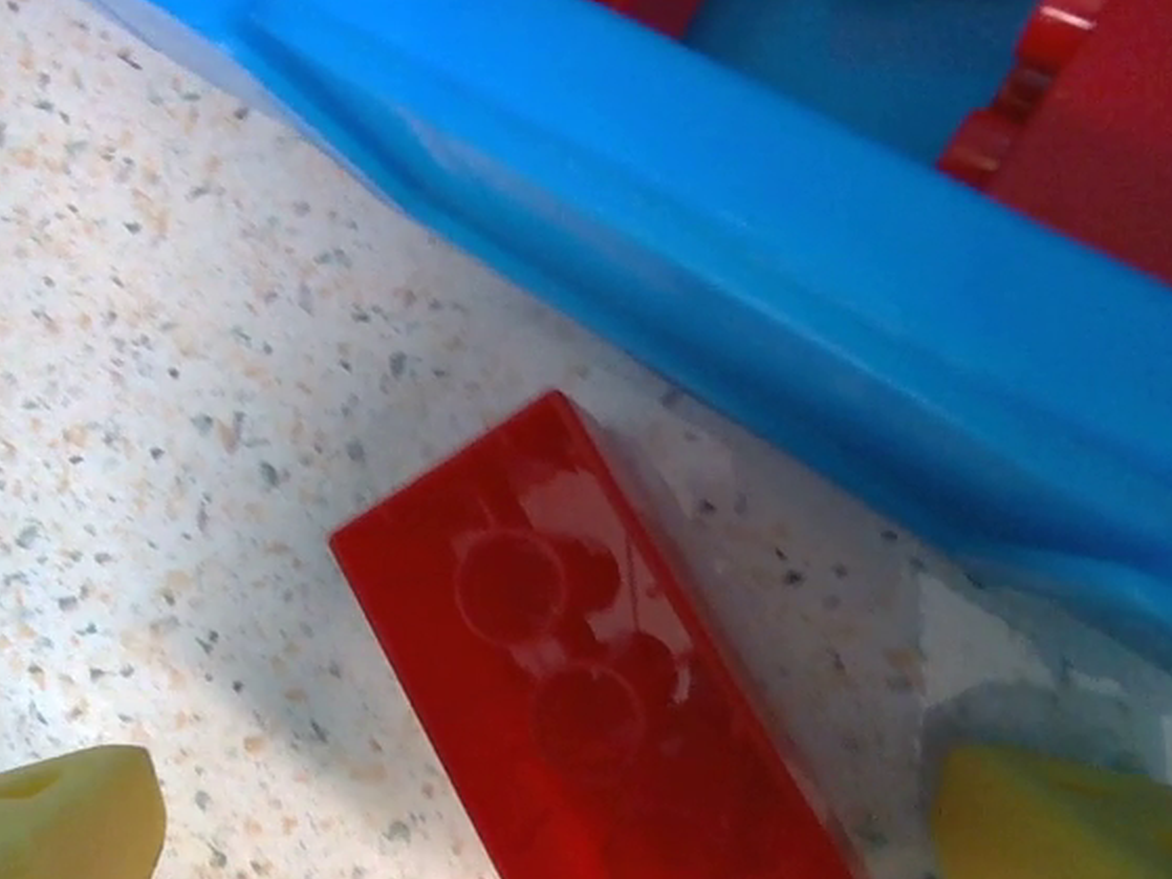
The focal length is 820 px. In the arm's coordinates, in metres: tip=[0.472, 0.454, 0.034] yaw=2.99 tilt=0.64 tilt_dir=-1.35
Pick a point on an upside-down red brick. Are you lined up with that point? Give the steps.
Upside-down red brick: pixel (613, 703)
Spot straight below the gripper: (543, 785)
Offset right in the image ≈ 0.010 m
Offset up in the image ≈ 0.011 m
Image right, in the arm's axes = (cos(yaw), sin(yaw)) = (cos(2.99), sin(2.99)) = (-0.989, 0.151)
Image up, in the arm's axes = (-sin(yaw), cos(yaw)) = (-0.151, -0.989)
Move = offset right * image right + offset up * image up = 0.010 * (-0.989, 0.151) + 0.011 * (-0.151, -0.989) = (-0.012, -0.009) m
New position = tip + move = (0.472, 0.454) + (-0.012, -0.009) = (0.460, 0.445) m
Distance to move = sqrt((-0.012)^2 + (-0.009)^2) = 0.015 m
Lined up (within 0.02 m)? 0.015 < 0.02, so yes
